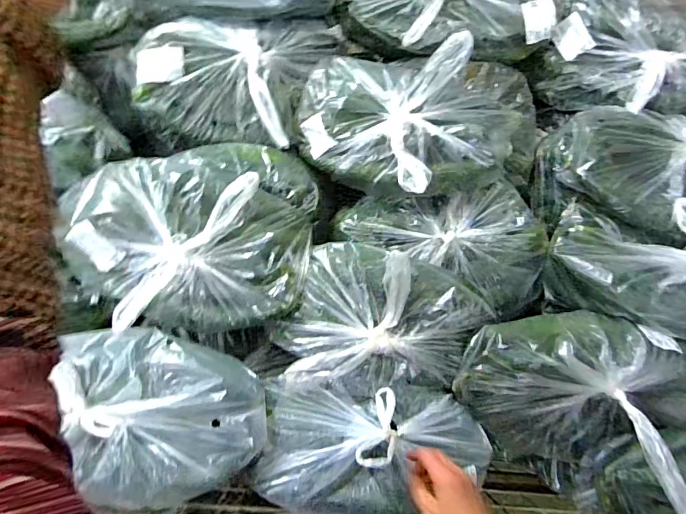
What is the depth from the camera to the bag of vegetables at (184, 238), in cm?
62.7
